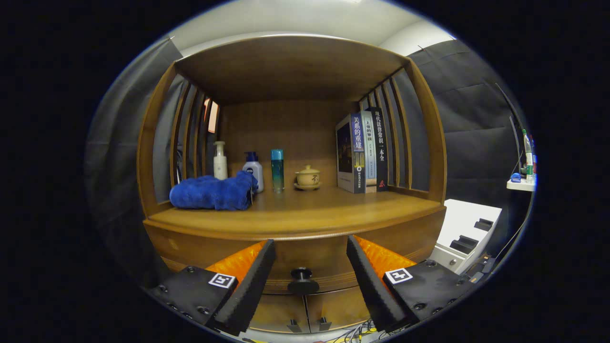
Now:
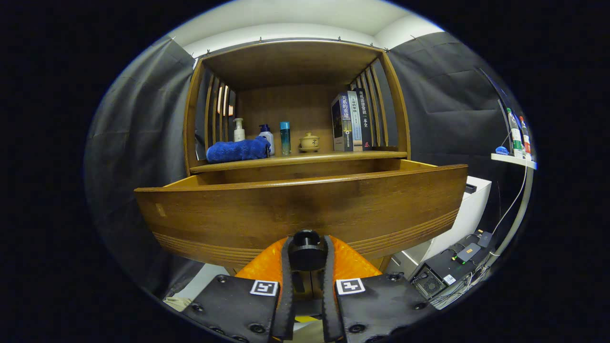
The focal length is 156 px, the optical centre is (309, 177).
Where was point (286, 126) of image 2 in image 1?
[278, 156]
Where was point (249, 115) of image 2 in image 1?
[234, 136]
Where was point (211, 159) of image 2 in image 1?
[175, 204]
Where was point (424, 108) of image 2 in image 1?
hidden
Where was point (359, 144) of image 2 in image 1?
[373, 183]
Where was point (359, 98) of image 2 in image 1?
[374, 122]
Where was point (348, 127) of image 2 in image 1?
[360, 162]
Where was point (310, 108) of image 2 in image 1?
[309, 131]
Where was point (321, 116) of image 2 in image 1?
[324, 142]
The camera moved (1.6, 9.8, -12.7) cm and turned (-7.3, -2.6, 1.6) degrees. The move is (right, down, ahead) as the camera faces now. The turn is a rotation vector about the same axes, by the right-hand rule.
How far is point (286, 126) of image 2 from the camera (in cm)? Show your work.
Same point in image 1: (278, 156)
Lens distortion: too large to triangulate
Depth by eye ≈ 57.2 cm
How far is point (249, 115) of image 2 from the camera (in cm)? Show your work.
Same point in image 1: (234, 136)
Lens distortion: too large to triangulate
Depth by eye ≈ 61.9 cm
